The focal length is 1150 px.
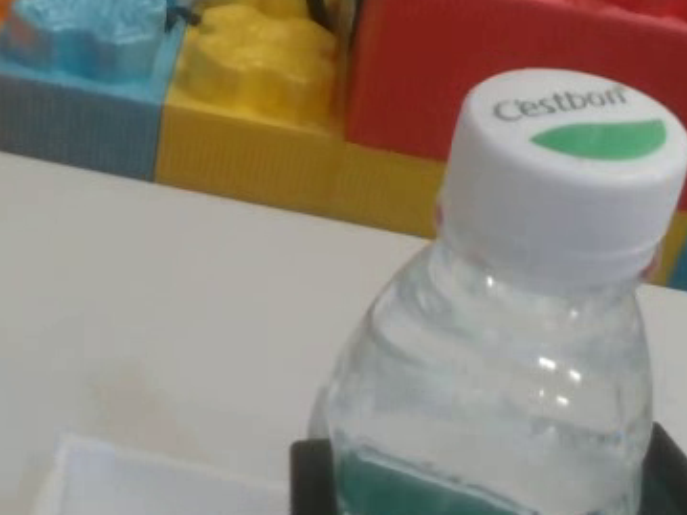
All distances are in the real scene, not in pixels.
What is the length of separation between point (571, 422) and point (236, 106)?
0.80m

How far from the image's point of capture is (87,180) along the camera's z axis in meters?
0.65

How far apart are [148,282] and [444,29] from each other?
0.39m

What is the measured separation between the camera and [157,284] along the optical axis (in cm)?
59.5

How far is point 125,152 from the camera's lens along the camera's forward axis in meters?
0.95

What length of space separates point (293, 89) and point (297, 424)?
0.46 m

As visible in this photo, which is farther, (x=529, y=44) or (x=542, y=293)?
(x=529, y=44)

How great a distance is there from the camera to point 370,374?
17.5 cm

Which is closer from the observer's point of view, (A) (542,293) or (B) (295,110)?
(A) (542,293)

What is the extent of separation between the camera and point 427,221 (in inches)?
38.92

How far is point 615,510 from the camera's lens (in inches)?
6.66

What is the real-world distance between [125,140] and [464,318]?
0.80 metres

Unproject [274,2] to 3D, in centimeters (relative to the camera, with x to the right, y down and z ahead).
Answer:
(-6.2, -22.7, 103.8)

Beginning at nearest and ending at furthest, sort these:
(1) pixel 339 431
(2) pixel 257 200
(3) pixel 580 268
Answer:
1. (3) pixel 580 268
2. (1) pixel 339 431
3. (2) pixel 257 200

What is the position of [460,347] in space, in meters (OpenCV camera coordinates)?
(0.017, 0.013, 0.167)

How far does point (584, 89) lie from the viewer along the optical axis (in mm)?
166

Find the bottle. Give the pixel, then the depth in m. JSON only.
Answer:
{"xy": [508, 433], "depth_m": 0.165}

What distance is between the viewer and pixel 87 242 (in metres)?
0.61
